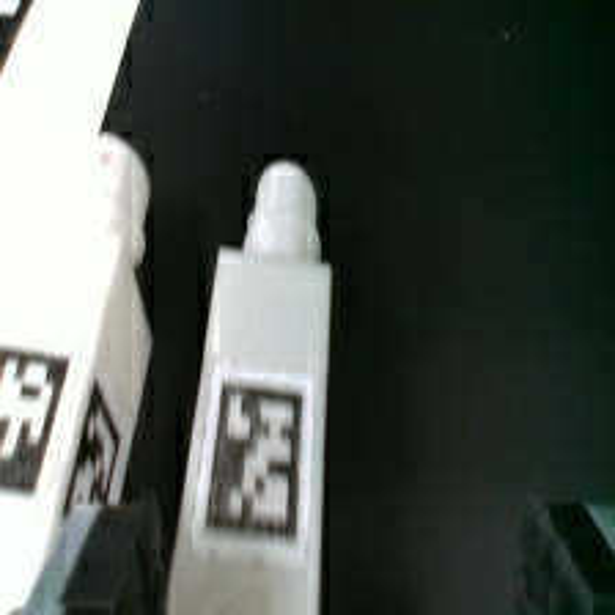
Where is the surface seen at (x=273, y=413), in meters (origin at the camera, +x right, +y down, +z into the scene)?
(-0.009, 0.015, 0.102)

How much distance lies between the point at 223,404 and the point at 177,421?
37mm

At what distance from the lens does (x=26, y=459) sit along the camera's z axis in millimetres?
95

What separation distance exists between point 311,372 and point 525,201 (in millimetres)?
108

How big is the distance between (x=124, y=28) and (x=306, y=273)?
12.5cm

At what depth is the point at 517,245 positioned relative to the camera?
6.32 inches

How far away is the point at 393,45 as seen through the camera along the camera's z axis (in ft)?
0.640

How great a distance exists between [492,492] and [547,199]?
0.077 meters

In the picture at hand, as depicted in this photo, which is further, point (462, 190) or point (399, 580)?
point (462, 190)

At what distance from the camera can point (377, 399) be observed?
0.138 m

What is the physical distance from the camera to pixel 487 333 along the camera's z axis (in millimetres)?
148

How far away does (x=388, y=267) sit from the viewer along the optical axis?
0.155m

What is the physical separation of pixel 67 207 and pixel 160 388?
0.039 m

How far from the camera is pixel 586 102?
18.7cm

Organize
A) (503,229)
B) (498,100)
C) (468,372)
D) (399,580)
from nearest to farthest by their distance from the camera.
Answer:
(399,580), (468,372), (503,229), (498,100)

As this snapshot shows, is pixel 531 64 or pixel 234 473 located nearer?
pixel 234 473

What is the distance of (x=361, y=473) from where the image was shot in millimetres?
130

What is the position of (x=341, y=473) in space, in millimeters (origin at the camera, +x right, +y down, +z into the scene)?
(9, 29, 129)

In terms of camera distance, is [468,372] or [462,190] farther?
[462,190]

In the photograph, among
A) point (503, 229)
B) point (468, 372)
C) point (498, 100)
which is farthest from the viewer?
point (498, 100)

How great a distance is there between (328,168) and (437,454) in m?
0.074

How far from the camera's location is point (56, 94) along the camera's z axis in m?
0.175

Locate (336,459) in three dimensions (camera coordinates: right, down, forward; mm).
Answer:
(7, 27, 131)
